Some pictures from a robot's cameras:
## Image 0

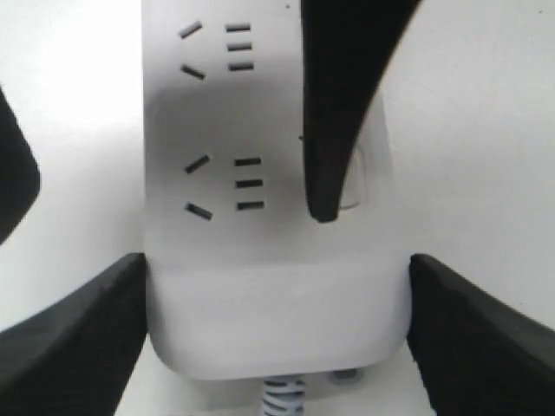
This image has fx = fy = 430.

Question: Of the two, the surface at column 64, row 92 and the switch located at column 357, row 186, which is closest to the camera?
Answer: switch located at column 357, row 186

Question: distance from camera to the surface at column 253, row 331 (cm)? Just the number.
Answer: 10.6

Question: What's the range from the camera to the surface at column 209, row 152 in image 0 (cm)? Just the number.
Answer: 11.3

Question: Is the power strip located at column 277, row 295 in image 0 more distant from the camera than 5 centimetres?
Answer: Yes

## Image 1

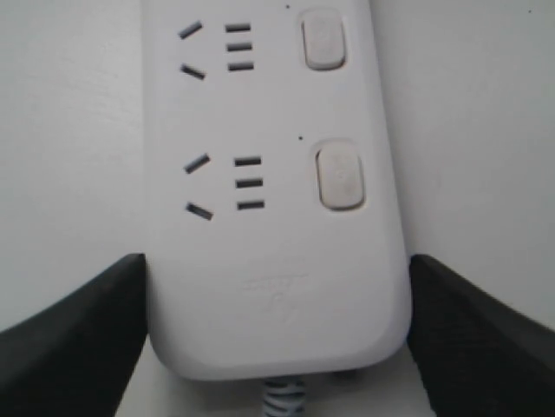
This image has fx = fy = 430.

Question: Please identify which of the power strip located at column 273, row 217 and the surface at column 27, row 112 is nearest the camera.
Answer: power strip located at column 273, row 217

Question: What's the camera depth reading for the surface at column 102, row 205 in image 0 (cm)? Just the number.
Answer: 14.7

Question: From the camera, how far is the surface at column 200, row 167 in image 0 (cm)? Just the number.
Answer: 11.2

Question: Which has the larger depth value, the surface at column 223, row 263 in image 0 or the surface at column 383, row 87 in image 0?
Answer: surface at column 383, row 87 in image 0

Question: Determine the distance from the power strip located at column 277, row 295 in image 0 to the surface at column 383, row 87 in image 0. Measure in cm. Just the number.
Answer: 8.7

